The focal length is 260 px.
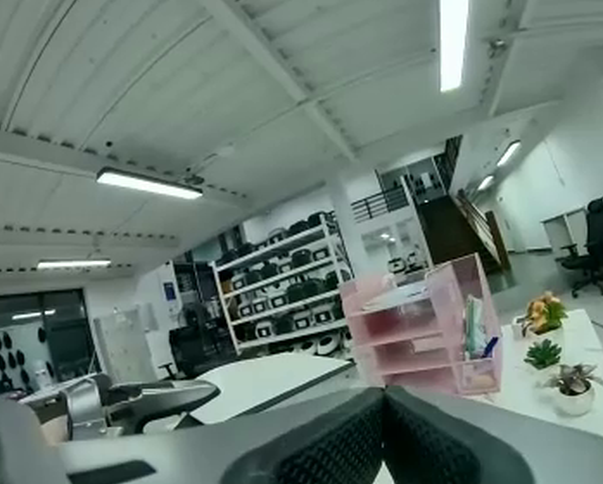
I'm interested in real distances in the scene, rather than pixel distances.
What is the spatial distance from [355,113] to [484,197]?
3536 mm

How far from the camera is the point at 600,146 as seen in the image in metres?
1.736

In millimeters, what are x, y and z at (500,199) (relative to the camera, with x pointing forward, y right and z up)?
(4191, 3904, 938)

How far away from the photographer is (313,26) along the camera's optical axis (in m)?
1.707

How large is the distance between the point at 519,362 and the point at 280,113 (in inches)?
108.22

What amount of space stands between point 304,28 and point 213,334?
4.325m

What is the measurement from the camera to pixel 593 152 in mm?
1899

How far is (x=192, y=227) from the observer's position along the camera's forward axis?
16.756 feet

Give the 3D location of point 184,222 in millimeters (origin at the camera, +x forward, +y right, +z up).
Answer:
(4785, -2097, 355)

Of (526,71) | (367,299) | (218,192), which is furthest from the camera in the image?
(218,192)

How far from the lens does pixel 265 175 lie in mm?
3930

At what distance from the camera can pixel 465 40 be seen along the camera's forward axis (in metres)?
1.372

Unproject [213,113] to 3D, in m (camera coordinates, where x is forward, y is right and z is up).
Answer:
(2.462, -0.883, 1.203)

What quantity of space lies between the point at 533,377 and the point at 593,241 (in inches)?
135.57

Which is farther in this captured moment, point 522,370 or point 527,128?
point 527,128

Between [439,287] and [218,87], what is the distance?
7.856 feet

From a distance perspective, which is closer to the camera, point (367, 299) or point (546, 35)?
point (367, 299)

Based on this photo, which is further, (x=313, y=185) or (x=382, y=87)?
(x=313, y=185)

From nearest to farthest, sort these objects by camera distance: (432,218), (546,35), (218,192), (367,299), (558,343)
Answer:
(558,343), (367,299), (546,35), (218,192), (432,218)

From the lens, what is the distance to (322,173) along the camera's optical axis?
3.884 metres

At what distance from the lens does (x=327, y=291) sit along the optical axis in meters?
3.394

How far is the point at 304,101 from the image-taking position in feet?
7.490

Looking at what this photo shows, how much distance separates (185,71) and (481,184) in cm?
497.5
